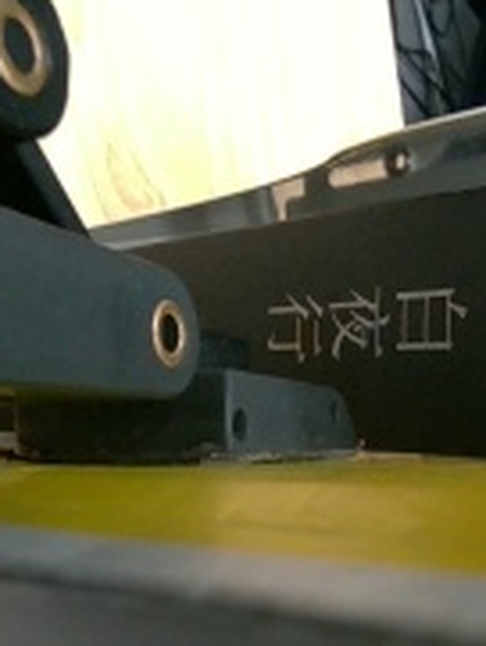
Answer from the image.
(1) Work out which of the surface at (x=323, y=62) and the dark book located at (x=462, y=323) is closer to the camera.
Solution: dark book located at (x=462, y=323)
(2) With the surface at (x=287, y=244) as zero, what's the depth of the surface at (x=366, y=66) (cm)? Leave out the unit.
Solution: 22.9
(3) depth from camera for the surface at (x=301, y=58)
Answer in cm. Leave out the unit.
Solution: 31.9
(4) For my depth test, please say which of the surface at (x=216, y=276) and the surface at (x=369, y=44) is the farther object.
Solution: surface at (x=369, y=44)
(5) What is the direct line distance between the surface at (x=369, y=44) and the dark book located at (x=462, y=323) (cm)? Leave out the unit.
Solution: 27.9
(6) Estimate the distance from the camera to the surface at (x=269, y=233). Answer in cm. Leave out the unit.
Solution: 13.0
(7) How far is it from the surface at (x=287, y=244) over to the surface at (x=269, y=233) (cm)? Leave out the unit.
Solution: 0.4
